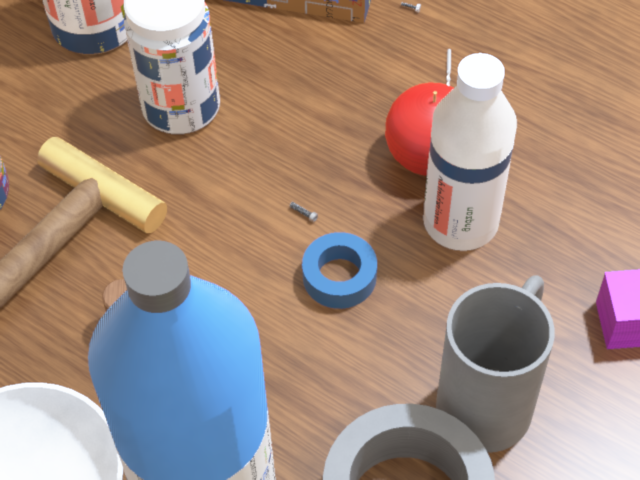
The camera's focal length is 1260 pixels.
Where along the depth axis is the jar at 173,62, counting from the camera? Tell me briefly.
The scene depth at the jar at 173,62 is 37 inches.
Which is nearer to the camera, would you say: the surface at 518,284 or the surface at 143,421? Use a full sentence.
Between the surface at 518,284 and the surface at 143,421, the one more in the foreground is the surface at 143,421.
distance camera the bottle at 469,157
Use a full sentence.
Seen from the camera, the bottle at 469,157 lies at a depth of 34 inches.
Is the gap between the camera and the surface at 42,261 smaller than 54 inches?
yes
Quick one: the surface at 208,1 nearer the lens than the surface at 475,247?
no
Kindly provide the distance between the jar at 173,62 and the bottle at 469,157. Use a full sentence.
The 3D distance between the jar at 173,62 and the bottle at 469,157 comes to 9 inches.
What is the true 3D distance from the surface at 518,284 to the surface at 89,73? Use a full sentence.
The distance separating the surface at 518,284 and the surface at 89,73 is roughly 16 inches.
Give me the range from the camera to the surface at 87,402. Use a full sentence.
In this image, the depth of the surface at 87,402 is roughly 33 inches.
